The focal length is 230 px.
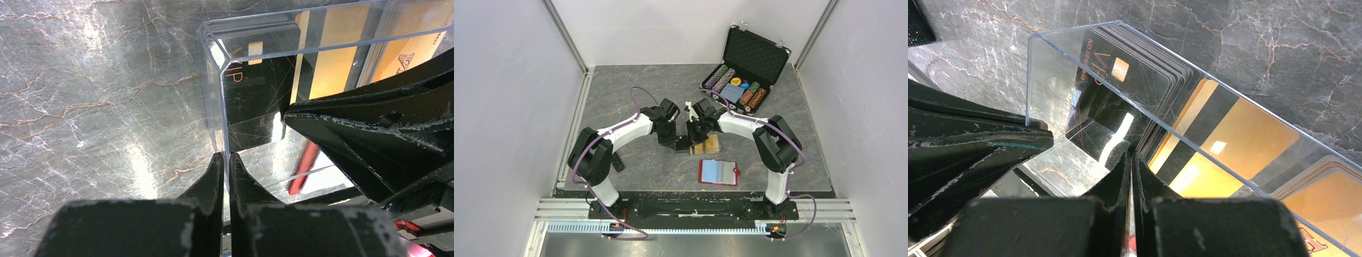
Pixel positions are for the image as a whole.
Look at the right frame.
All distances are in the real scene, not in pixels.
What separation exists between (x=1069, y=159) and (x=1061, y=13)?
5.56 inches

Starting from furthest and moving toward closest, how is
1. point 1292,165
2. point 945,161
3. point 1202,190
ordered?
1. point 1202,190
2. point 1292,165
3. point 945,161

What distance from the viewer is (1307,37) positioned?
99 millimetres

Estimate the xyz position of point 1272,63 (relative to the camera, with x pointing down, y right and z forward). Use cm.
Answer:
(-3.2, 6.7, 11.1)

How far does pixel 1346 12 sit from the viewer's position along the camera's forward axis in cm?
9.0

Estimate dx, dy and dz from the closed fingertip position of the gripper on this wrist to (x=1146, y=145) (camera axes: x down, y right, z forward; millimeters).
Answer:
(-6, 10, 7)

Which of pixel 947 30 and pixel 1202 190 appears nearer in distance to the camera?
pixel 1202 190

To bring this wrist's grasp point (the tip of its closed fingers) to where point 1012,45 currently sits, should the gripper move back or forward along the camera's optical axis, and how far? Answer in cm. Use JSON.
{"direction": "forward", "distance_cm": 5.5}

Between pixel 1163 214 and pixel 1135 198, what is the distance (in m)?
0.048

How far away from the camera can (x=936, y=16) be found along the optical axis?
0.247 metres

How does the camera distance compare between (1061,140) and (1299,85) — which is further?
(1061,140)

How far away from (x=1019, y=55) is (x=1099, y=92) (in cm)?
11.3

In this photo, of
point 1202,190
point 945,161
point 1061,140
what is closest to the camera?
point 945,161

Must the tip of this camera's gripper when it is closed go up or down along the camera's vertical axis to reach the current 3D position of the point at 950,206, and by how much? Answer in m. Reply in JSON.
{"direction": "down", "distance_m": 0.021}

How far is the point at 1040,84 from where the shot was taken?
0.121 metres

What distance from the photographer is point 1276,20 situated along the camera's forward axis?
102mm

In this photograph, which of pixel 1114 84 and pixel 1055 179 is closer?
pixel 1114 84

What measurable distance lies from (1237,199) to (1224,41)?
0.105 meters

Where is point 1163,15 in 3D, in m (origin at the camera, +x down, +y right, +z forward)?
(-0.063, 0.016, 0.127)

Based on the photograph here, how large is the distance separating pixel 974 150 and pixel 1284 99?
15.4 cm

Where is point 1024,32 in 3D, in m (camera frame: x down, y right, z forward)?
(-0.080, -0.090, 0.189)

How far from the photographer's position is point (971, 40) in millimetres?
234

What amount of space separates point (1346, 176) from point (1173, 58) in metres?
0.105

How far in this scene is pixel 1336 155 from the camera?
4.53 inches

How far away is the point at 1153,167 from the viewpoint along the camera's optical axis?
175 mm

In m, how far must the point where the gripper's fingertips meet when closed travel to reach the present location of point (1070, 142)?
0.100

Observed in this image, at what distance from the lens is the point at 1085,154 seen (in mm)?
224
